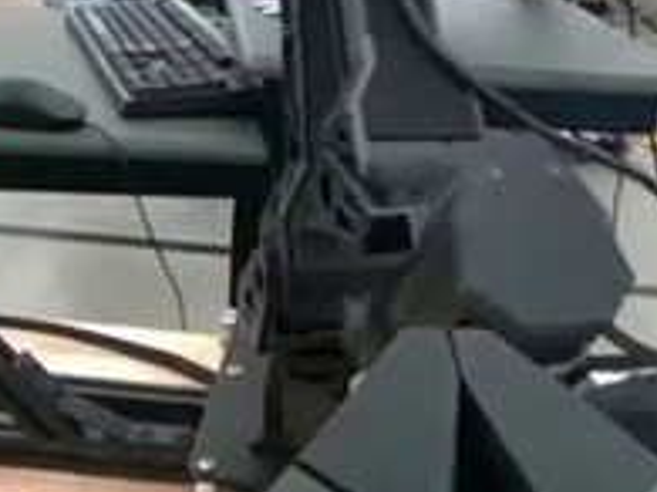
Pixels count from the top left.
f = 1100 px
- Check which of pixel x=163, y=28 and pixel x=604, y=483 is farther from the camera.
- That would be pixel x=163, y=28.
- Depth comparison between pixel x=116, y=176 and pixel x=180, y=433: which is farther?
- I'd go with pixel x=116, y=176.
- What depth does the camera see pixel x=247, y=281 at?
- About 62.1 cm.
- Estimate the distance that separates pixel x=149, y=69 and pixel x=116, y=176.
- ~16.4 cm
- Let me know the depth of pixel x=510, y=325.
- Around 35.8 cm.
